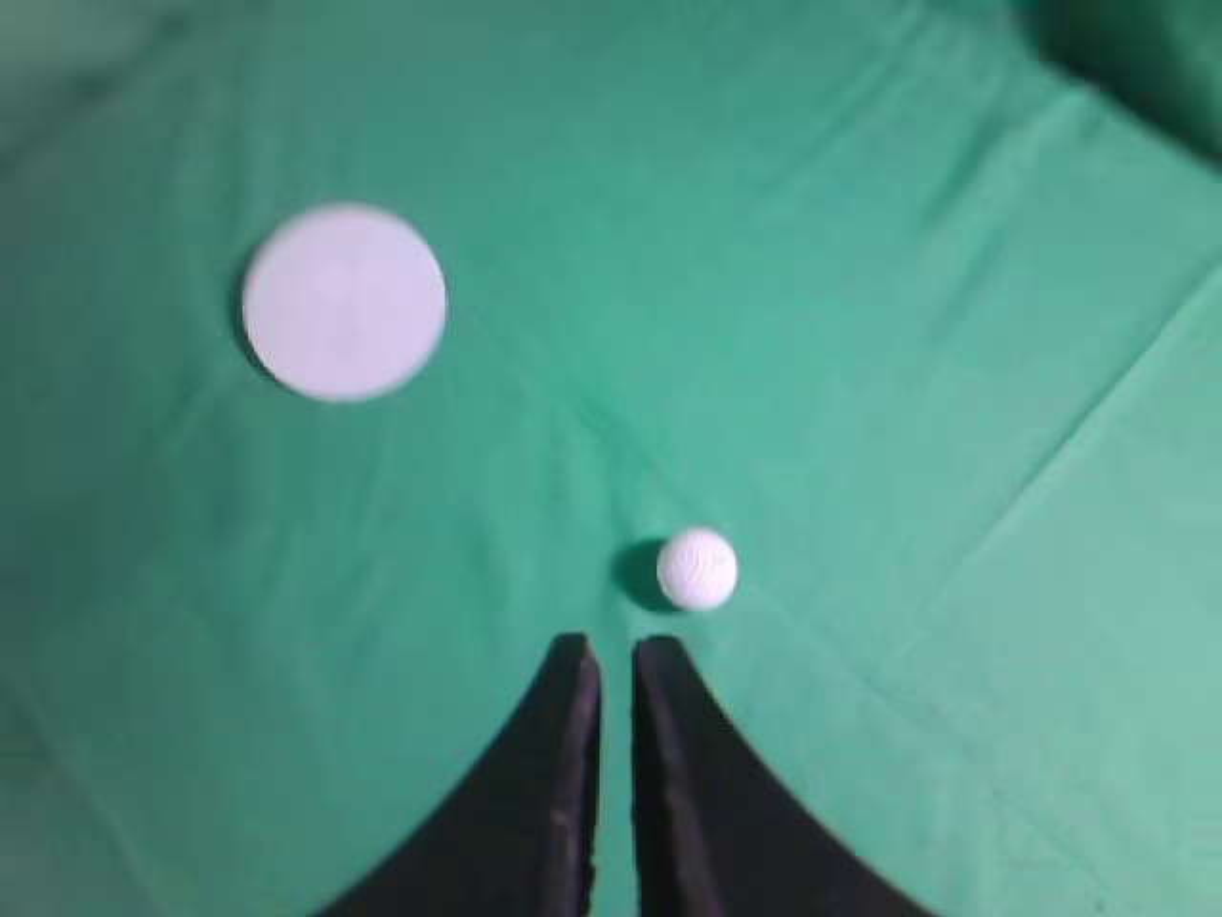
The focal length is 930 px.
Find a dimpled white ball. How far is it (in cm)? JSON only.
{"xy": [697, 564], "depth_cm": 46.0}
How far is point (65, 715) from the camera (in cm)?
49.2
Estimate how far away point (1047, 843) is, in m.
0.429
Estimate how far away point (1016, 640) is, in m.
0.463
